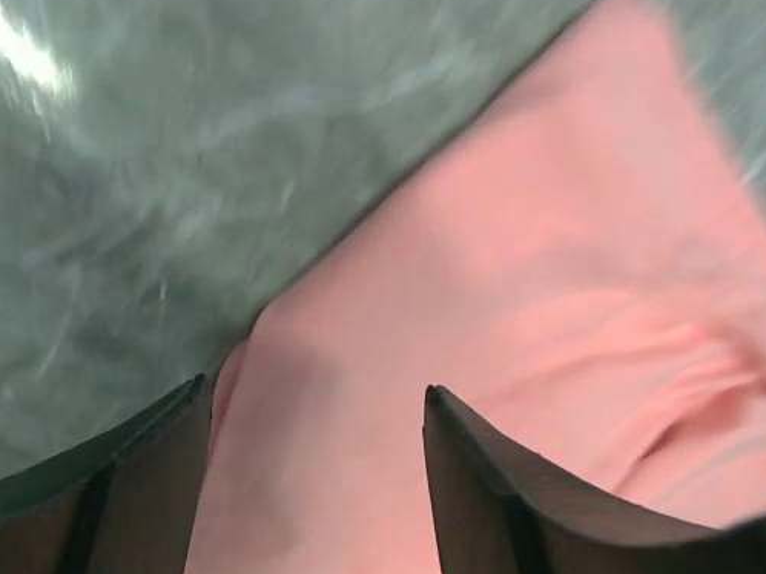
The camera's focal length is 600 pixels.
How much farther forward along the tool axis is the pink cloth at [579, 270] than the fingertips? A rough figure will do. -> around 12 cm
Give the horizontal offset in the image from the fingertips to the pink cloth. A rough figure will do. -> right by 12 cm
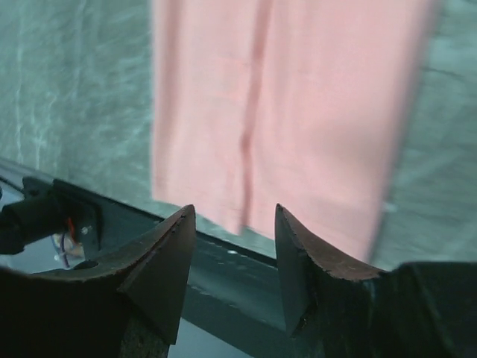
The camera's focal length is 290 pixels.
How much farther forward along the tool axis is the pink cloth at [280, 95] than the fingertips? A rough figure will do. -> around 11 cm
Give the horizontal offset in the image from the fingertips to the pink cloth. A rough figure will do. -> right by 3 cm
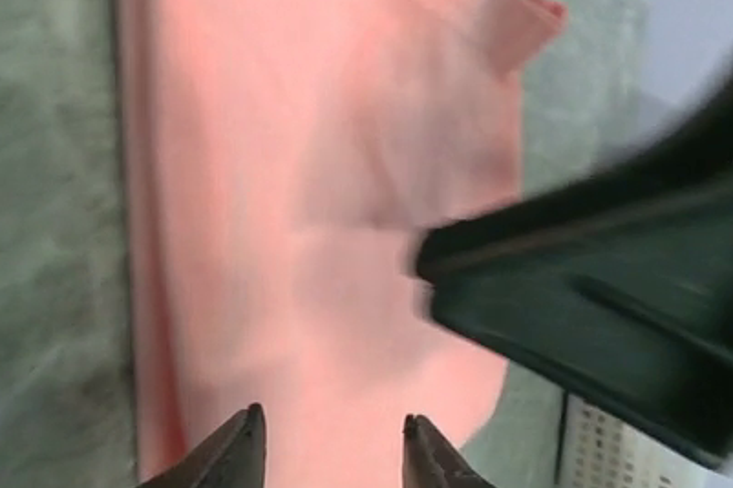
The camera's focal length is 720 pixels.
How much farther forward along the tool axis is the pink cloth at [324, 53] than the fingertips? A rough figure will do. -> around 12 cm
